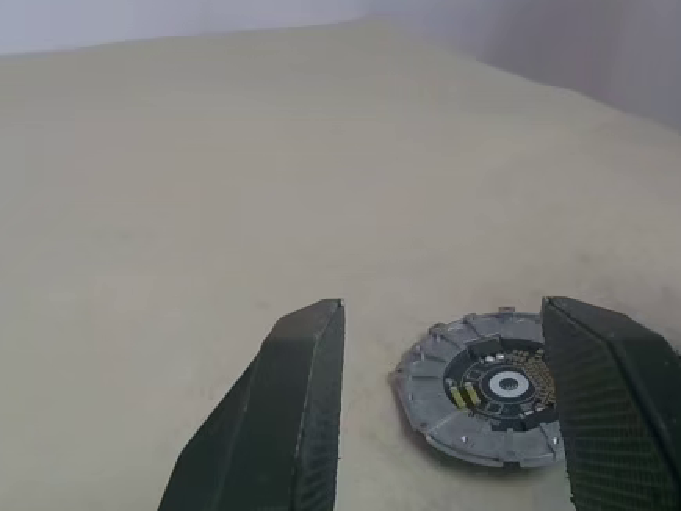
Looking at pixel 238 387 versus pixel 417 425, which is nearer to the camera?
pixel 238 387

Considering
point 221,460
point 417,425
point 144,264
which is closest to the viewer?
point 221,460

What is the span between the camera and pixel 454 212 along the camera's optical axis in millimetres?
378

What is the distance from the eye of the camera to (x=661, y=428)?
63 millimetres

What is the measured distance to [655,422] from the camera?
0.064 meters

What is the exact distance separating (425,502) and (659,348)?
0.479 ft

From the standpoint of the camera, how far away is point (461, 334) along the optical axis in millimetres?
263

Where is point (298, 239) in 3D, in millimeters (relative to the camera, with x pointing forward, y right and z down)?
(337, -23, -9)

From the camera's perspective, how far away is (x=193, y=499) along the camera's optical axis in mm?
63

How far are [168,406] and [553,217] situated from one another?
0.866 ft

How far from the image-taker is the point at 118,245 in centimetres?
31.8

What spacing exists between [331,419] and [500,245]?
28.2 centimetres

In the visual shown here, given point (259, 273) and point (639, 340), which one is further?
point (259, 273)

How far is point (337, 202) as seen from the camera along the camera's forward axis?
0.377 metres

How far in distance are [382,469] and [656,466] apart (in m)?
0.160

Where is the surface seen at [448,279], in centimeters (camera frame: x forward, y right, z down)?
(31.5, 5.5, 1.3)

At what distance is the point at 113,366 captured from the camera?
0.800ft

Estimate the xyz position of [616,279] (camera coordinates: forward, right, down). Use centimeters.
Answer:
(32.5, 14.9, 1.3)

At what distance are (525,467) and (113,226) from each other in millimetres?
241

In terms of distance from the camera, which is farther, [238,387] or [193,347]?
[193,347]

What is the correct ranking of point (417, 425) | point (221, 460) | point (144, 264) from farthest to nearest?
point (144, 264), point (417, 425), point (221, 460)

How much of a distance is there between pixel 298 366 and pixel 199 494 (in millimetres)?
19

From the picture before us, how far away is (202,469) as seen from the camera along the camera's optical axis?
0.066 m
